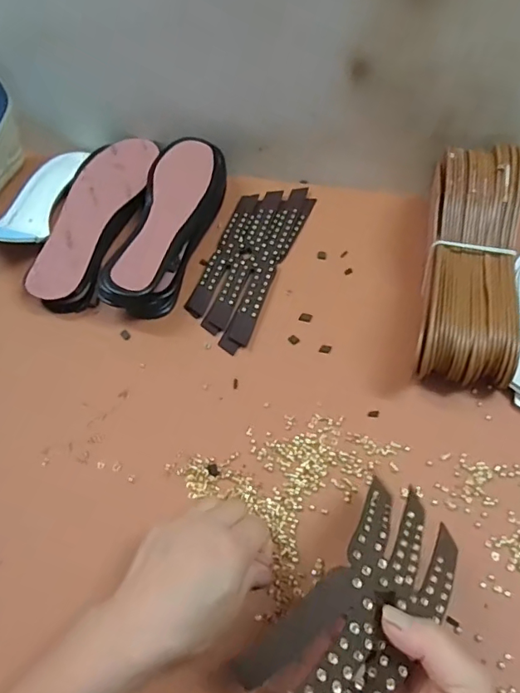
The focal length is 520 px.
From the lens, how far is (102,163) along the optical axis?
595 mm

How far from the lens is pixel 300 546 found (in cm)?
38.0

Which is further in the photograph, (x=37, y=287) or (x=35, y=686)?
(x=37, y=287)

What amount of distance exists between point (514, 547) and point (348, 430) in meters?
0.144

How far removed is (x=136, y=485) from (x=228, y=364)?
13.2 centimetres

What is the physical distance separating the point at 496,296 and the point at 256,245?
23.8 cm

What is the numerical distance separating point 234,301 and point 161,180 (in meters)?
0.154

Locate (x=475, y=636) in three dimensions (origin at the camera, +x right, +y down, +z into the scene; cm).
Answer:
(14.2, 19.1, 34.3)

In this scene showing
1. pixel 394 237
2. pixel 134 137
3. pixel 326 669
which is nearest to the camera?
pixel 326 669

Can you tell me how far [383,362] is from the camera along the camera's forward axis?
1.532 ft

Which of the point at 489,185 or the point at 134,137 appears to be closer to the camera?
the point at 489,185

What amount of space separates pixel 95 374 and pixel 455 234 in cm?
34.8

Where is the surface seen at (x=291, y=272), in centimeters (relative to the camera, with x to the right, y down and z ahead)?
(3.2, -7.5, 52.7)

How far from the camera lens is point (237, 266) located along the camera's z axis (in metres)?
0.527

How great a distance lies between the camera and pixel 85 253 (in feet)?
1.729

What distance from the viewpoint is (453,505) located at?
0.392m

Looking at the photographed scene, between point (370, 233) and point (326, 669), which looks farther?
point (370, 233)

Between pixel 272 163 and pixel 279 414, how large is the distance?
31.7 centimetres

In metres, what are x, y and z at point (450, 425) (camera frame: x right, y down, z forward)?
(0.158, 0.065, 0.430)

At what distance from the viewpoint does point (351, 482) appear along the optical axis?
0.406m

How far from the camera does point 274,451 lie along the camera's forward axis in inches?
16.63

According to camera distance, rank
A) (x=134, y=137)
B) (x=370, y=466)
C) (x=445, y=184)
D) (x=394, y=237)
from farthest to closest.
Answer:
(x=134, y=137) > (x=394, y=237) > (x=445, y=184) > (x=370, y=466)

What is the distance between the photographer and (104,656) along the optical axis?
0.935 feet
